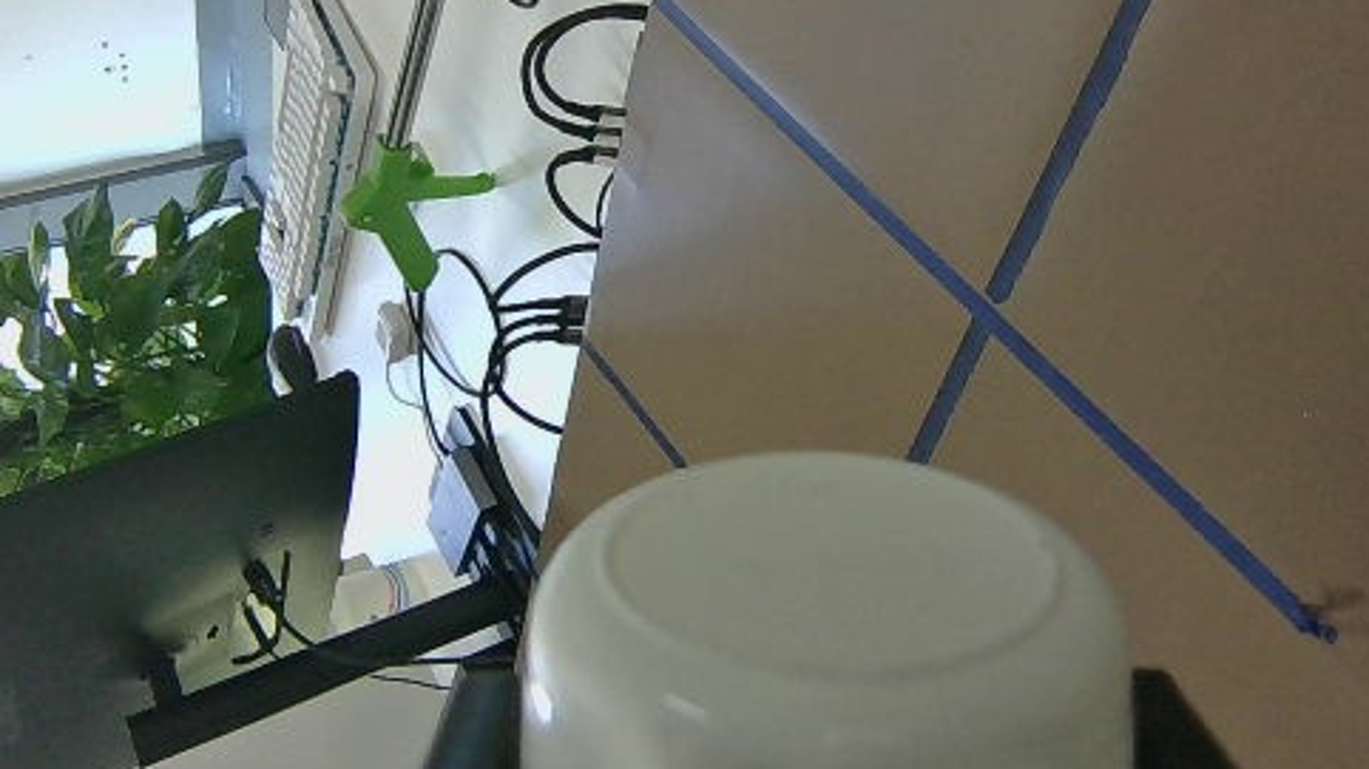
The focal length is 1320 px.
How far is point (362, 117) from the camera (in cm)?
116.9
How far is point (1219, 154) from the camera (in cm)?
41.0
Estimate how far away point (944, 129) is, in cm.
50.3
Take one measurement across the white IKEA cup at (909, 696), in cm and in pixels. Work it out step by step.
True size ≈ 5.7 cm
Endpoints: (524, 696), (1128, 696)
Size in the image = 1128 − 524 = 604 px
